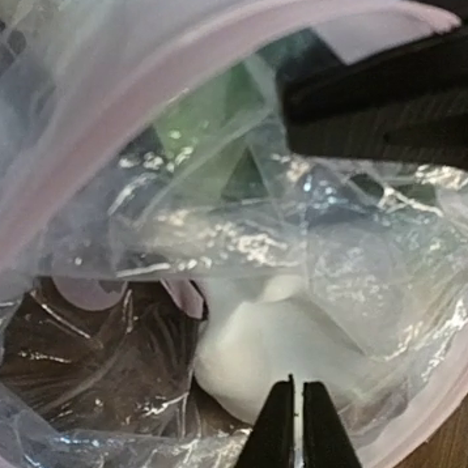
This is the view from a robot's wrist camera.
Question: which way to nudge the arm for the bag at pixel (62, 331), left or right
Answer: left

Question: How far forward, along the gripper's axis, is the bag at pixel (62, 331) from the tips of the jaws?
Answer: 0.7 inches

